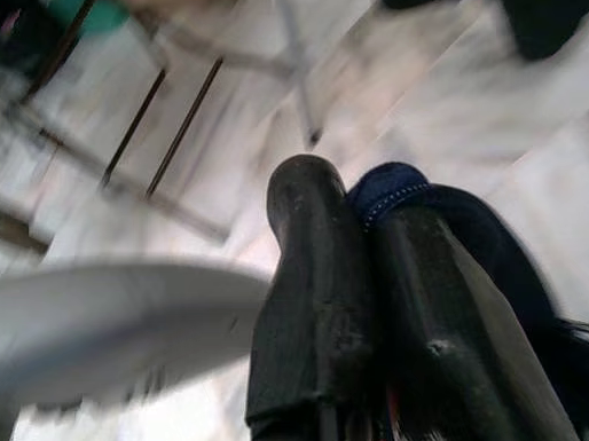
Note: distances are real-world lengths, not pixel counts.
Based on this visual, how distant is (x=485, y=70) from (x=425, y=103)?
125mm

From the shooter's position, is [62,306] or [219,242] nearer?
[62,306]

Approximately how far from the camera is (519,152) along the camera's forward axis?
78.9cm

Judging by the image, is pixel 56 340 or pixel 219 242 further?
pixel 219 242

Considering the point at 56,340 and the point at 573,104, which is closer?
the point at 56,340

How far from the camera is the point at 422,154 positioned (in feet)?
2.915

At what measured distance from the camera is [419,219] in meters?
0.071

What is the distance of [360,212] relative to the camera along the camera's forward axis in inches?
3.14

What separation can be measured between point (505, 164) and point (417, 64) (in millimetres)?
321

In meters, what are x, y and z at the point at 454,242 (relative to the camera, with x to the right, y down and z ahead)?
(0.024, 0.003, 0.069)

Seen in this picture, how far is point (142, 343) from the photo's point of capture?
27.4cm

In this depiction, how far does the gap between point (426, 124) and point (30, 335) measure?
79.6cm

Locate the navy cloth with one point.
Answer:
[501,249]

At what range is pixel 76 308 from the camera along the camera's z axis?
0.297 metres

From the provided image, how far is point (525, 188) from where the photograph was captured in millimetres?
758

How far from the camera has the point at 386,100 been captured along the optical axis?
3.273 feet

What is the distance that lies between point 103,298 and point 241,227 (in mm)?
813

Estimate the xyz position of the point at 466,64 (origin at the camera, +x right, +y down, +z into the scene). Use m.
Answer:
(0.342, -0.308, 0.910)
